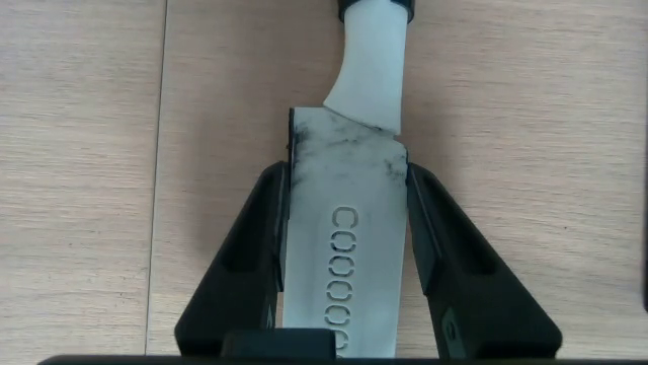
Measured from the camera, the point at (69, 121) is 5.6 inches away.
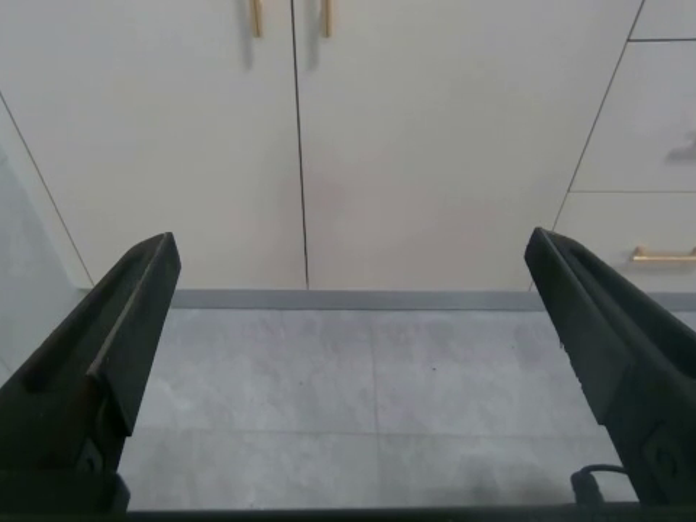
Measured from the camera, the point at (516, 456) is 31.8 inches away.
